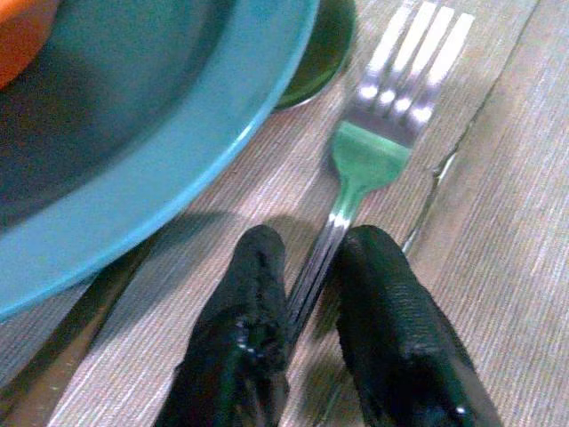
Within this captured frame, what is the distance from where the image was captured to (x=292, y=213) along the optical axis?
0.362 feet

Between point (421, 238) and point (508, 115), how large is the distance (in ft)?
0.189

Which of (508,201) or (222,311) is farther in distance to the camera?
(508,201)

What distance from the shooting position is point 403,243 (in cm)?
10.5

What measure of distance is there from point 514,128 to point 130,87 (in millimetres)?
127

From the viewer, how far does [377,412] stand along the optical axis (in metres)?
0.063

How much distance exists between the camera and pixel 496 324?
0.326 ft

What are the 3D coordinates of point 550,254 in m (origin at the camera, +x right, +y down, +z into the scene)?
(0.080, 0.014, 0.108)

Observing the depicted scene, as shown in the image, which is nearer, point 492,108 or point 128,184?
point 128,184

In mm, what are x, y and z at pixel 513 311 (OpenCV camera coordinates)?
(64, 29, 101)

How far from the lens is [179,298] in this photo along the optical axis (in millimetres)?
101

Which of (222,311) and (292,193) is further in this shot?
(292,193)

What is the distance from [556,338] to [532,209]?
38mm

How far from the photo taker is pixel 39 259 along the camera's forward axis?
0.073 meters

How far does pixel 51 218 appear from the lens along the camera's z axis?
3.18 inches

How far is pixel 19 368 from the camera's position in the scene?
0.306 feet

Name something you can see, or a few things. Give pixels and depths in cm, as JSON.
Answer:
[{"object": "silver fork", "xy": [387, 133], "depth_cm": 11.1}]

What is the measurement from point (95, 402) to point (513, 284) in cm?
11.8
